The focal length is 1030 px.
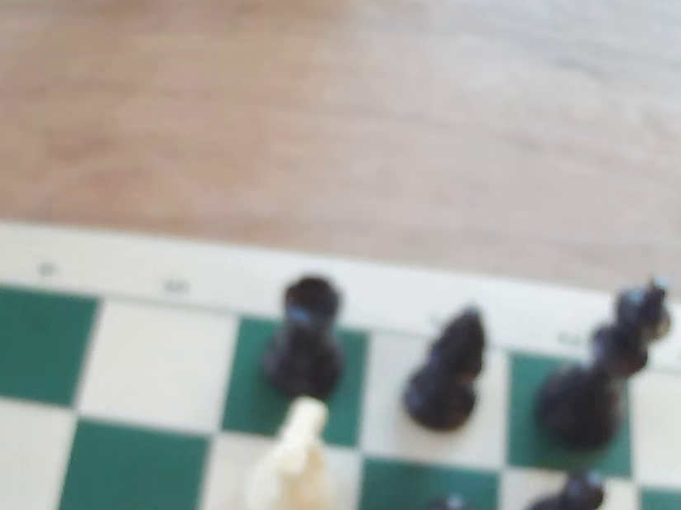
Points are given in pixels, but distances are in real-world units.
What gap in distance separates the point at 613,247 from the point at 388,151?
77mm

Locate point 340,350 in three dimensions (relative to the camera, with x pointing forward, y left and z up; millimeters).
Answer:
(273, 0, -26)

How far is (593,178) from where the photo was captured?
329mm

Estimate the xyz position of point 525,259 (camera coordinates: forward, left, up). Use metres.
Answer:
(0.305, -0.056, -0.001)

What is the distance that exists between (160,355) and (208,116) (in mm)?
91

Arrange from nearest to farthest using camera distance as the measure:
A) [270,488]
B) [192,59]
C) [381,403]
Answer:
1. [270,488]
2. [381,403]
3. [192,59]

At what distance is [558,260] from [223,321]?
0.339 ft

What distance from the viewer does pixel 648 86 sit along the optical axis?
362 millimetres

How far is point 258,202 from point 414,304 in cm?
5.7

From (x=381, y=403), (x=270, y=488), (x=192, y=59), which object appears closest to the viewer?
(x=270, y=488)

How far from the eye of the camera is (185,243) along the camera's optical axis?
29.5 cm

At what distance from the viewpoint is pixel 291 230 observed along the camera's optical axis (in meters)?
0.303

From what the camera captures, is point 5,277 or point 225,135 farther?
point 225,135

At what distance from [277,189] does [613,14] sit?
0.167 m

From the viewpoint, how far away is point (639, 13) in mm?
389

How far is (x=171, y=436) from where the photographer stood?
0.258 meters

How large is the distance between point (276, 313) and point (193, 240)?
0.036m

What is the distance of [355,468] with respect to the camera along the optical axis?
258 millimetres

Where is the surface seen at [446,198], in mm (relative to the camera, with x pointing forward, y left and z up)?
(316, -33, 18)

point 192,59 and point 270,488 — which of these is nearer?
point 270,488

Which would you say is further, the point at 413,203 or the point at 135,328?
the point at 413,203

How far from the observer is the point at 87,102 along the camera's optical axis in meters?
0.327

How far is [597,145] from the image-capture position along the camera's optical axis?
339 millimetres
